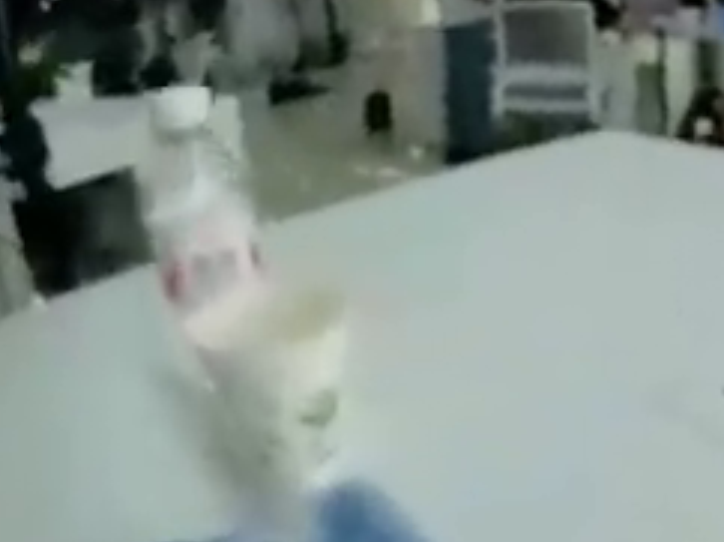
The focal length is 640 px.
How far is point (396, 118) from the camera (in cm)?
481.4
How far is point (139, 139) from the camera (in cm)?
180.2
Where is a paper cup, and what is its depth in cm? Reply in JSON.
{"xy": [270, 342], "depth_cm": 25.6}
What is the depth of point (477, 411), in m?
0.324
